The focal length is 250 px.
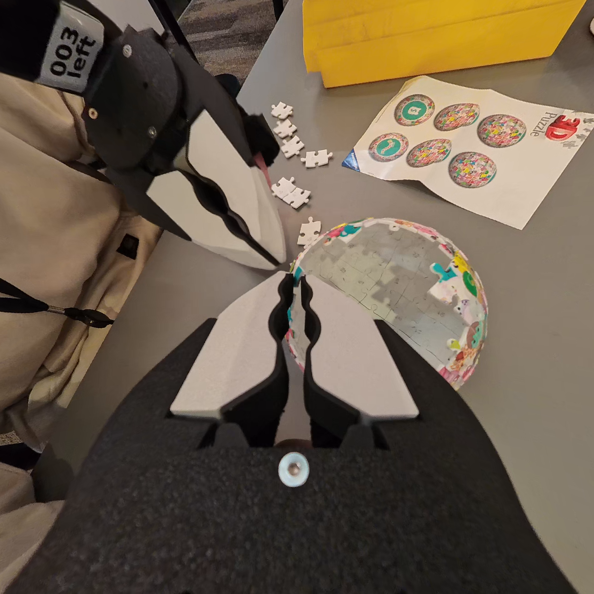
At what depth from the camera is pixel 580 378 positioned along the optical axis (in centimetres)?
18.7

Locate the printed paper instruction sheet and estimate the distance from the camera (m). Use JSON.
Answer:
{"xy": [475, 151], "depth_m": 0.269}

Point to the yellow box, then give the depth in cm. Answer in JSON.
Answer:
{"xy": [433, 41], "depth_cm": 29.0}

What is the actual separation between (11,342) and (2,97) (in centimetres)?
27.0

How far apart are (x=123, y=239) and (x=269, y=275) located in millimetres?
275

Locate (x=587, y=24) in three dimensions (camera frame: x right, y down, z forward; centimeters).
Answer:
(33.1, -31.1, 28.4)

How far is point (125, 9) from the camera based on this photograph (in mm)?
1845

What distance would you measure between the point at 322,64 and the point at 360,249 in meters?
0.357

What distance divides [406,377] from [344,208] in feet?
0.846

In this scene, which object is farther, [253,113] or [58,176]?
[253,113]

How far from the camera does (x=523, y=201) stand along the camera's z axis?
0.789 feet

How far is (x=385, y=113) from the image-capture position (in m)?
0.321

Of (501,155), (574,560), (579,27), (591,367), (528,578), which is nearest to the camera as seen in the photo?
(528,578)

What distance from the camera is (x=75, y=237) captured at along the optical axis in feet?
1.123

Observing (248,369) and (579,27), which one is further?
(579,27)

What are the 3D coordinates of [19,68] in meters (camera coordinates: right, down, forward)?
(-0.124, -0.102, 0.111)

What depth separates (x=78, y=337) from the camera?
358mm

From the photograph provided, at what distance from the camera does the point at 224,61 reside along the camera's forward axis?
1.794 meters

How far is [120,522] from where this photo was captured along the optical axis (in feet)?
0.138
